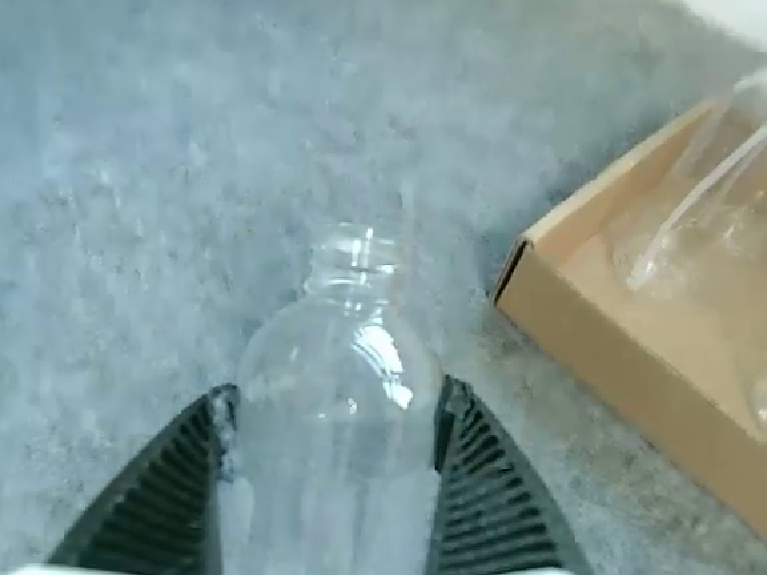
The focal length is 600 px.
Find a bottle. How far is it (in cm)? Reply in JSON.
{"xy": [338, 380], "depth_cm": 12.5}
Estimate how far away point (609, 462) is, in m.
0.207
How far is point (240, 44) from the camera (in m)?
0.332
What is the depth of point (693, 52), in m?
0.373
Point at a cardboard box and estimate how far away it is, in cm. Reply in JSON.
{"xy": [653, 356], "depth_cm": 18.9}
